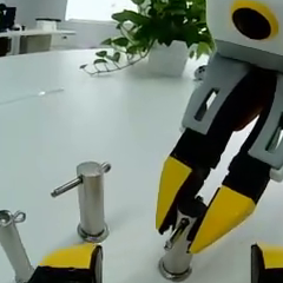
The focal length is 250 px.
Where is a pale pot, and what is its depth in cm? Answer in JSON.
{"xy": [167, 60], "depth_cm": 78.9}
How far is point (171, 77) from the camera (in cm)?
85.1
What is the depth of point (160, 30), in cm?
73.2
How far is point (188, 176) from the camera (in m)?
0.15
